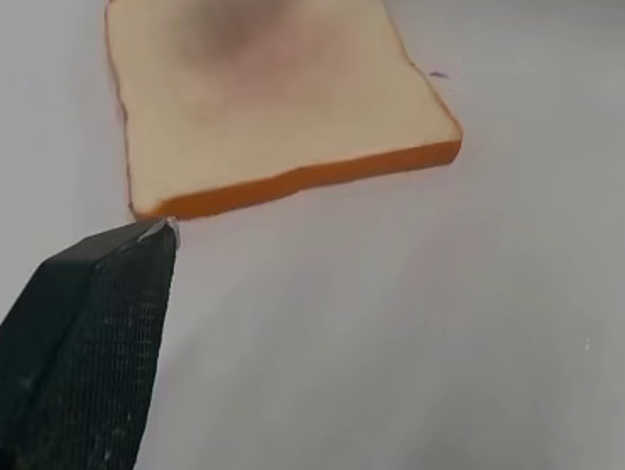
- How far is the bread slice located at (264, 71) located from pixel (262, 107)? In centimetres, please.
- 1.7 cm
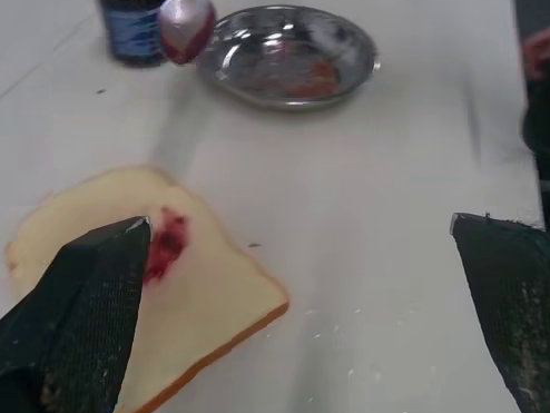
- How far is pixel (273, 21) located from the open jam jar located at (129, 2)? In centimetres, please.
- 12.4 cm
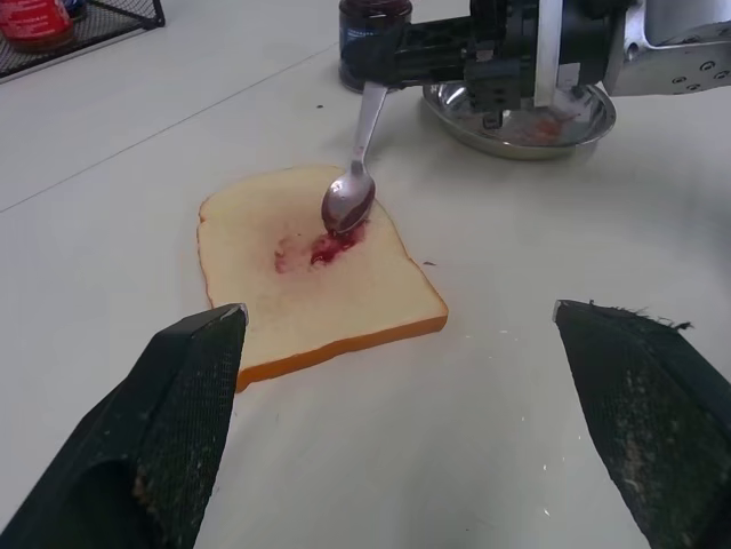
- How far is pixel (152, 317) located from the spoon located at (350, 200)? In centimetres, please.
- 11.4 cm
